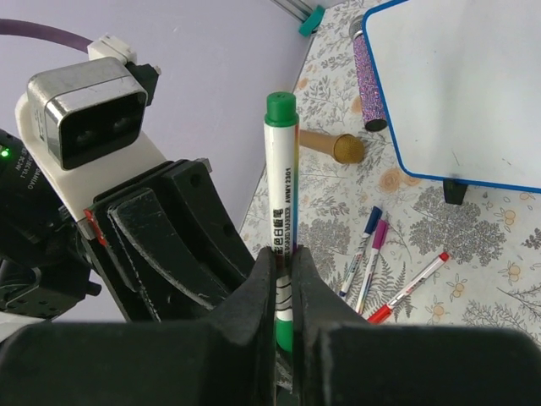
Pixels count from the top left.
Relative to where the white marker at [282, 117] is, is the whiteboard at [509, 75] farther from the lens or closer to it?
Farther
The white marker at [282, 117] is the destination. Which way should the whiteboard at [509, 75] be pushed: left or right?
Left
